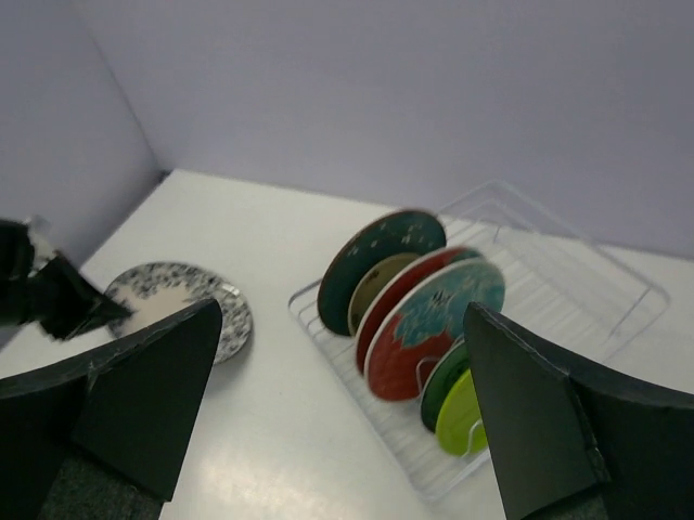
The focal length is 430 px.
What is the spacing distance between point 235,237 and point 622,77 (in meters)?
0.664

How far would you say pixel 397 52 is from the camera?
61.4 centimetres

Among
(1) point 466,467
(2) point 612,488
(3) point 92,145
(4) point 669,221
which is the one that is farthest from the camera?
(3) point 92,145

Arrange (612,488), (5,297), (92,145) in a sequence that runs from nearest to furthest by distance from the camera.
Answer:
1. (612,488)
2. (5,297)
3. (92,145)

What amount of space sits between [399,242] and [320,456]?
299 millimetres

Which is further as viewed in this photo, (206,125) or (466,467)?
(206,125)

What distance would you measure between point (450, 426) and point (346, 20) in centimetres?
55.7

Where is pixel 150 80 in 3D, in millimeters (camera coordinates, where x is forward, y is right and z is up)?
(831, -407, 348)

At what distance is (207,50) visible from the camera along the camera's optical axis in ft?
2.397

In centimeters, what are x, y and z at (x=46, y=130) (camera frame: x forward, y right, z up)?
(76.7, -56.6, 23.1)

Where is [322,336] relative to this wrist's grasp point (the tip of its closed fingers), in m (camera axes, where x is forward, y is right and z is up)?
(0.514, -0.047, -0.105)

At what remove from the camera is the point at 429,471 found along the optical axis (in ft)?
1.717

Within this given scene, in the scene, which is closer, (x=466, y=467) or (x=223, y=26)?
(x=466, y=467)

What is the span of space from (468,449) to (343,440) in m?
0.162

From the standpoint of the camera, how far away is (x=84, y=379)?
3.12 inches

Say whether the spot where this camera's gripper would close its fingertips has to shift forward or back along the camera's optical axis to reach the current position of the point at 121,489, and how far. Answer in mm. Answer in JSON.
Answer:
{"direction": "back", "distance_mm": 59}

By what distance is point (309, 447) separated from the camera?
0.557 m

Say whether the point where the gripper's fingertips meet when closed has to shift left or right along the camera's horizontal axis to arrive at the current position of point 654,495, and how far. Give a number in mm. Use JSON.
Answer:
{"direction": "right", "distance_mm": 47}

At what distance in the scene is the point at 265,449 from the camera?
1.840ft

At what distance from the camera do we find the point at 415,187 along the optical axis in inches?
30.92

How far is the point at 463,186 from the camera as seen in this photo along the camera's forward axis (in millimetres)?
745

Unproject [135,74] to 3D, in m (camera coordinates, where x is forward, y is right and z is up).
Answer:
(0.834, -0.439, 0.362)

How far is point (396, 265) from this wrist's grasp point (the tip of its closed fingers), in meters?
0.421

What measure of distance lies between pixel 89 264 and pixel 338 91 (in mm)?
572

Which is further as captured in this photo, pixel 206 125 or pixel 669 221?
pixel 206 125

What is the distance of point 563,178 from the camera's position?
663 millimetres

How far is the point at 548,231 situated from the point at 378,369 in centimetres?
44.9
